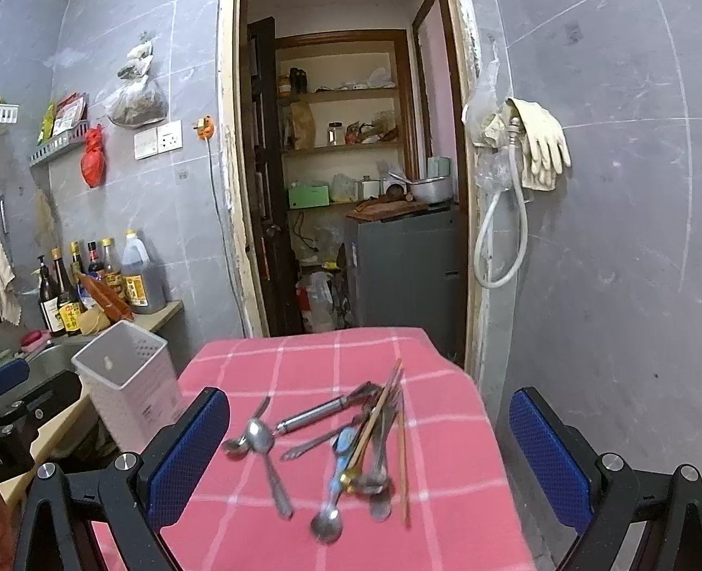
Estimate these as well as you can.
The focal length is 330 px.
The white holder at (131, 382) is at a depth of 11.9 inches.
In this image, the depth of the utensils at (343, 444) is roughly 13.9 inches.
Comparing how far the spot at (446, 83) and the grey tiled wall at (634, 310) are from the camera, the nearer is the grey tiled wall at (634, 310).
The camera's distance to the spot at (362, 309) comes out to 57.2 inches.
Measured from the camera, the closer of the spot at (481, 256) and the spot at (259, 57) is the spot at (481, 256).
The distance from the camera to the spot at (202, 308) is 38.1 inches.
